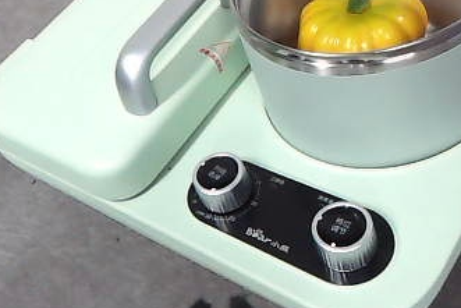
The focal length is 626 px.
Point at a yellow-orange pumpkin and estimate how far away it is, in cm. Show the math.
Pixel: (363, 17)
Opposite edges: (299, 18), (425, 10)
Size in the image = sqrt((425 - 299)^2 + (18 - 10)^2) = 126 px
Real size ≈ 7.5 cm
Depth = focal length * real size / size in the image = 626 * 7.5 / 126 = 37.3 cm
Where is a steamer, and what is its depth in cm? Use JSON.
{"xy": [388, 94], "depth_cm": 32.4}
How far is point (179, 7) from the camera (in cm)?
41.0
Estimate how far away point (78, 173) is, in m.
0.407
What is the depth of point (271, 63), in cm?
34.4
